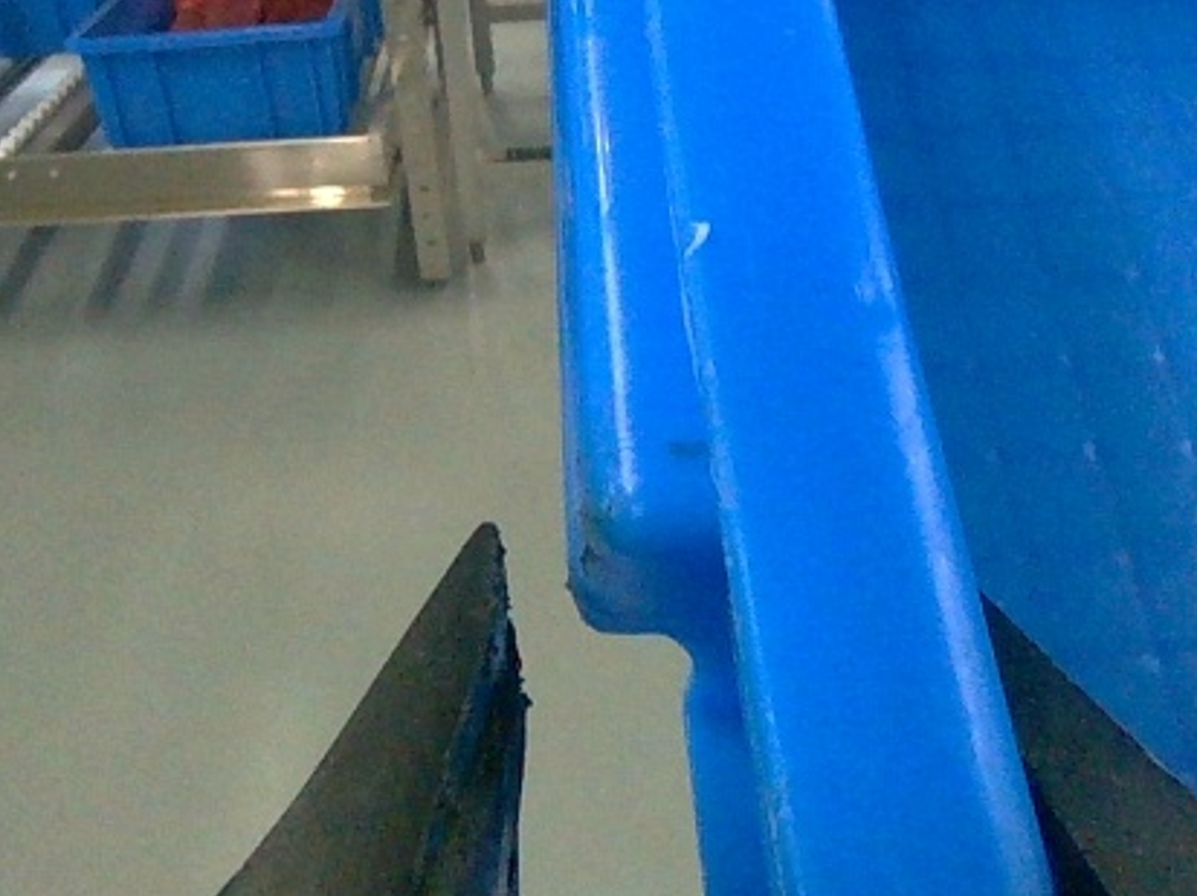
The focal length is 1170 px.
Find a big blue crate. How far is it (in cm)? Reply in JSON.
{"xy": [250, 82], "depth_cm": 143.5}
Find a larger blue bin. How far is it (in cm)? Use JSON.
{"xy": [1047, 271], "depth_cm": 26.5}
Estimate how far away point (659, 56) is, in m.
0.09
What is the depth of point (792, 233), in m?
0.08
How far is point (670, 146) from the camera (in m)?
0.08
